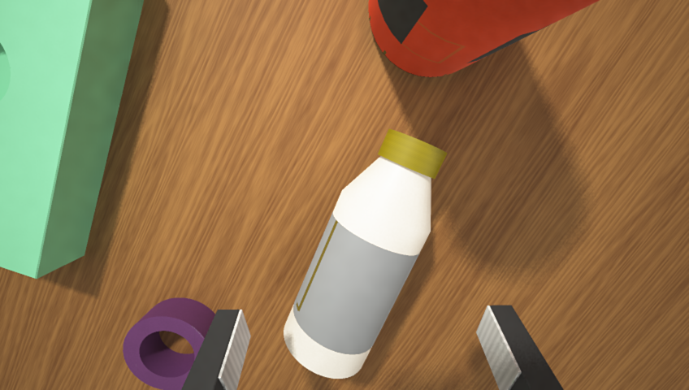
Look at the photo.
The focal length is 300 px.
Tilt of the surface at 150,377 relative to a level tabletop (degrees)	1
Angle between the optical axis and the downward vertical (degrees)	13
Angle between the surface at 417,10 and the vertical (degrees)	0
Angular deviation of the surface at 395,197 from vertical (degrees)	64
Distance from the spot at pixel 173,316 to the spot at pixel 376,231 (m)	0.13
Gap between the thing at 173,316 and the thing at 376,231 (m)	0.05
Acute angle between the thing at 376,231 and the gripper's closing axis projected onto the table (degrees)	67
